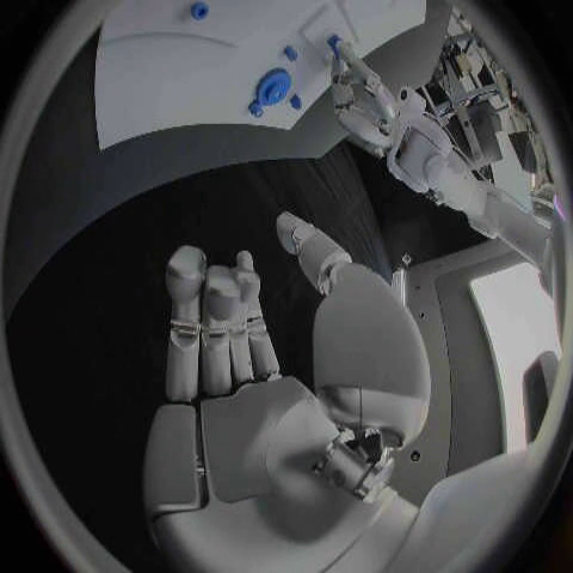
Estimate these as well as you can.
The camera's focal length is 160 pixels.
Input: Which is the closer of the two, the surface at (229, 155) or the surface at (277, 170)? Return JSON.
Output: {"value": "surface at (229, 155)"}
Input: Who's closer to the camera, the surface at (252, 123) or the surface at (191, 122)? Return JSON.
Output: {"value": "surface at (191, 122)"}
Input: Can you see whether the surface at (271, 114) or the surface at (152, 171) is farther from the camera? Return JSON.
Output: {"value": "surface at (271, 114)"}
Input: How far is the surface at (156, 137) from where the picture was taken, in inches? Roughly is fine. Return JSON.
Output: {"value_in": 6}
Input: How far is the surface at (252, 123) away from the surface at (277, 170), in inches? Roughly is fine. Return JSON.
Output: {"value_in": 30}
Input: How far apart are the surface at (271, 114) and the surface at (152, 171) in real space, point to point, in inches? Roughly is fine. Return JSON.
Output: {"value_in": 9}
